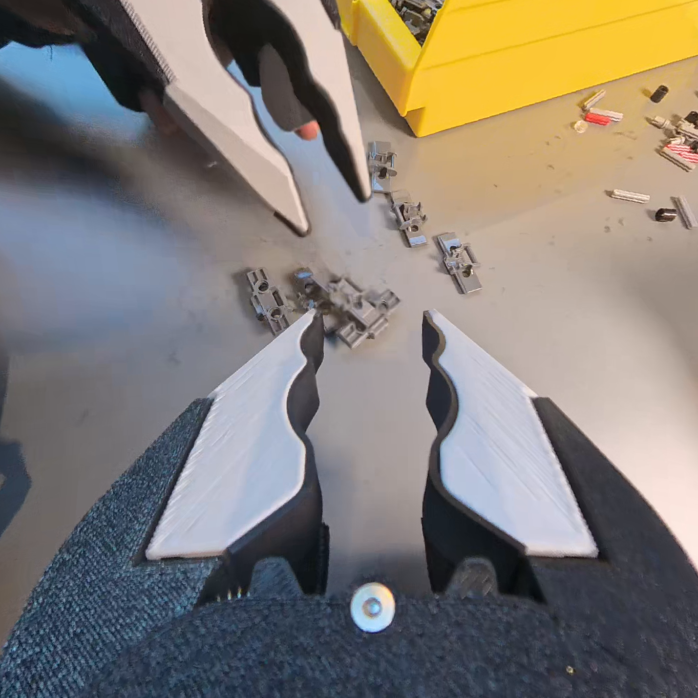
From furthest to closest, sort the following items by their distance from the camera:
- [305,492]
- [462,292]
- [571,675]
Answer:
[462,292] → [305,492] → [571,675]

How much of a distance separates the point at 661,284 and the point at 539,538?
0.23 metres

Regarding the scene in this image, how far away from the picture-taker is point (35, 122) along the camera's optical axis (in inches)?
9.35

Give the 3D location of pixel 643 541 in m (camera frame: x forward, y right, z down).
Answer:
(0.060, 0.047, 0.031)

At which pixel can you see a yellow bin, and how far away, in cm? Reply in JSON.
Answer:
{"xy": [543, 15], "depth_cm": 19.2}

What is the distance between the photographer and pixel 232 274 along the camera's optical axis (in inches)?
8.27

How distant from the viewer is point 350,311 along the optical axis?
0.663ft

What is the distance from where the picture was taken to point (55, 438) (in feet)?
0.59

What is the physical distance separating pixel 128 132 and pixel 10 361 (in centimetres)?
14.2

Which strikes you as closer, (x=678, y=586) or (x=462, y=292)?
(x=678, y=586)

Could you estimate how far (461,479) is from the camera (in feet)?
0.24

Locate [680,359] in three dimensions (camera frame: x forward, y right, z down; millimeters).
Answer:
(202, 182, 5)

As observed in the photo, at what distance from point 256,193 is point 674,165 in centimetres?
27.7

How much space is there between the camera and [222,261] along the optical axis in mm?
212

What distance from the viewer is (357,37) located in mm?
228

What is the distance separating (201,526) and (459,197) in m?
0.23

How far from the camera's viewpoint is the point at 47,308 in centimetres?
20.0

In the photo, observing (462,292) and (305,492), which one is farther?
(462,292)
